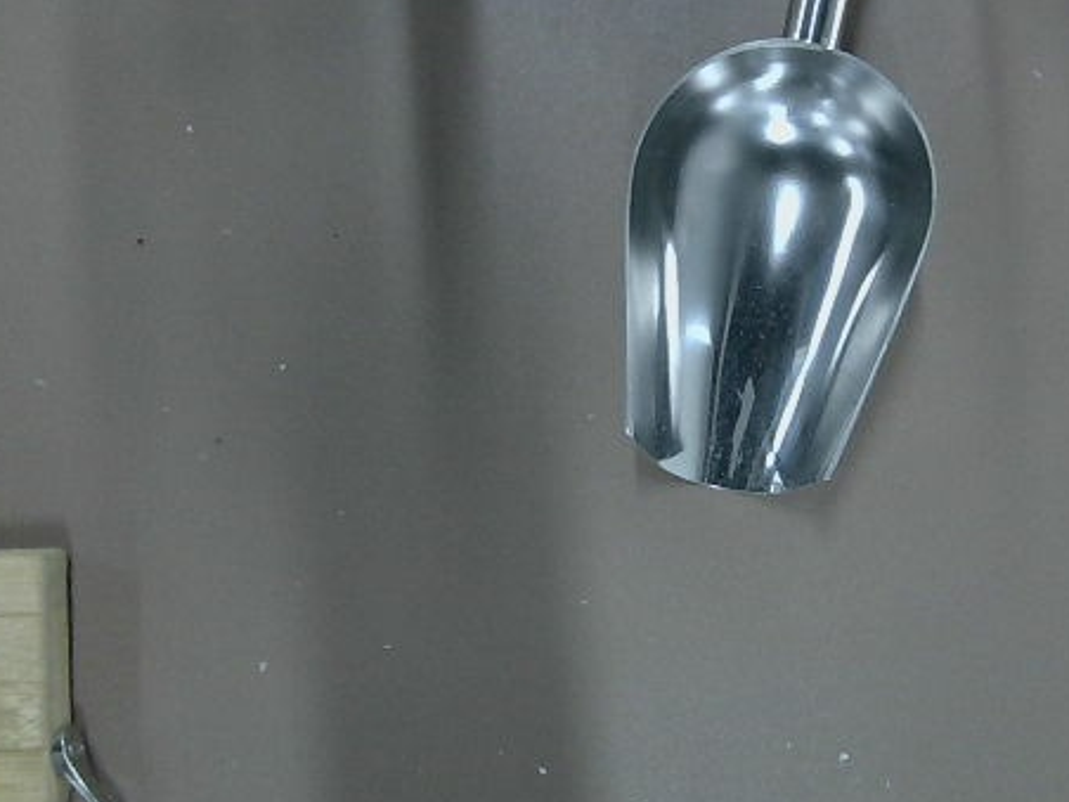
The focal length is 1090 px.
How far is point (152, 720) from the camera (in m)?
0.38
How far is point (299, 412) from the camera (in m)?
0.38
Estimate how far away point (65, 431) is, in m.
0.38
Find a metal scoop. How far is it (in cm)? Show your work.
Location: (784, 166)
Endpoints: (642, 141), (925, 141)
Size in pixels = 925 - 642 = 283 px
Actual size ~ 8.9 cm
Depth = focal length * actual size / size in pixels = 1090 * 8.9 / 283 = 34.3 cm
